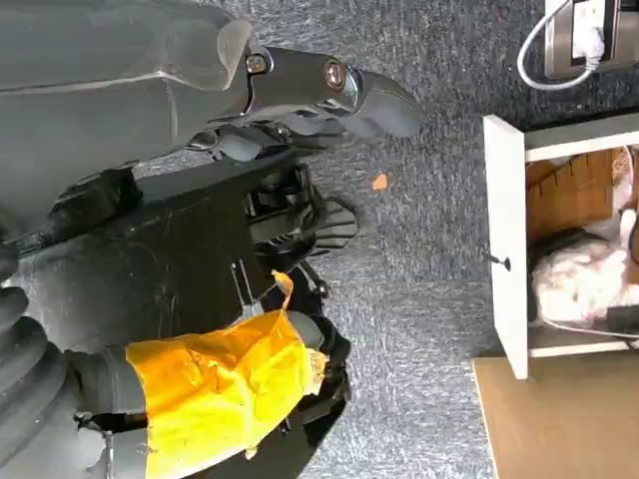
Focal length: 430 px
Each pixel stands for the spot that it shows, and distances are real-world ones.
- Euclidean the spot at pixel x=449, y=334–the spot at pixel x=262, y=255: 44.6 cm.
- Euclidean the spot at pixel x=374, y=336–the spot at pixel x=572, y=181: 33.4 cm.
- Euclidean the spot at pixel x=161, y=283–the spot at pixel x=370, y=24: 39.4 cm.
- the spot at pixel x=161, y=283 depth from viewpoint: 20.1 cm.
- far object the spot at pixel x=262, y=255 vs the spot at pixel x=449, y=334: The spot at pixel x=449, y=334.
